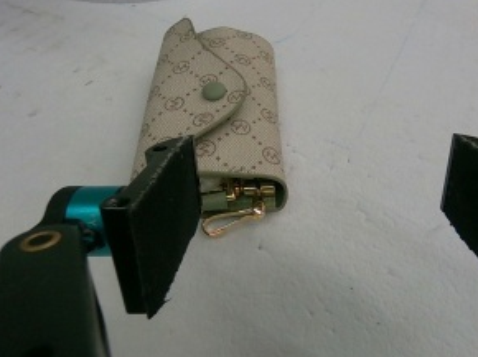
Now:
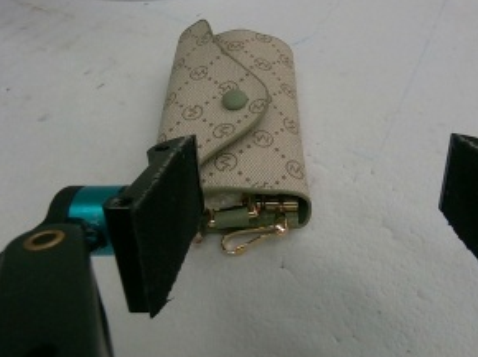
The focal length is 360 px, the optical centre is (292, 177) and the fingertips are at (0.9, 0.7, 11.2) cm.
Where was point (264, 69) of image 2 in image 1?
[244, 64]
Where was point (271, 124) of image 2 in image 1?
[249, 113]
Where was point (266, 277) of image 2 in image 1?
[244, 257]
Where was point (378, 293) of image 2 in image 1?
[351, 271]
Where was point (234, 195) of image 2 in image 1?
[213, 180]
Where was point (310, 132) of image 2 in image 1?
[290, 124]
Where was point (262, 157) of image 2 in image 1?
[240, 143]
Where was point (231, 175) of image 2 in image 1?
[210, 160]
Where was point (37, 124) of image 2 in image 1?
[26, 119]
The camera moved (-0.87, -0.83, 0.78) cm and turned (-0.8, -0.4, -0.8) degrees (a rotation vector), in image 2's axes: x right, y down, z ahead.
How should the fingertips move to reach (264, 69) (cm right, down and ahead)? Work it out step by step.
Match in image 1: (244, 64)
Lens distortion: small
With the camera's turn undone = (244, 64) rotated by (0.8, 0.4, 0.8) degrees = (248, 58)
Shift in x = 248 - 264 = -16 px
Pixels from centre = 248 - 292 = -44 px
Depth = (focal length · move right - pixels from centre · move ahead) / shift = (360 · (-0.87) - (-44) · 0.78) / (-16) = (-313.2 - (-34.32)) / (-16) = -278.88 / (-16) = 17.4 cm
Right of the camera = (x - centre x) · depth / focal length = (264 - 292) · 17.4 / 360 = -1.4 cm
Down from the camera = (y - centre y) · depth / focal length = (69 - 177) · 17.4 / 360 = -5.2 cm
Offset = (right, down, depth) - fingertips = (-1.4, -5.2, 17.4) - (0.9, 0.7, 11.2) = (-2.3, -5.9, 6.2) cm
Between the fingers? no
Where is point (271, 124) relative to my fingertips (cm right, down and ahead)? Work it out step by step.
Match in image 1: (249, 113)
Lens distortion: small
With the camera's turn undone = (249, 113) rotated by (0.8, 0.4, 0.8) degrees = (252, 107)
Shift in x = 252 - 271 = -19 px
Pixels from centre = 252 - 292 = -40 px
Depth = (focal length · move right - pixels from centre · move ahead) / shift = (360 · (-0.87) - (-40) · 0.78) / (-19) = (-313.2 - (-31.2)) / (-19) = -282 / (-19) = 14.8 cm
Right of the camera = (x - centre x) · depth / focal length = (271 - 292) · 14.8 / 360 = -0.9 cm
Down from the camera = (y - centre y) · depth / focal length = (124 - 177) · 14.8 / 360 = -2.2 cm
Offset = (right, down, depth) - fingertips = (-0.9, -2.2, 14.8) - (0.9, 0.7, 11.2) = (-1.8, -2.9, 3.6) cm
Between the fingers? no
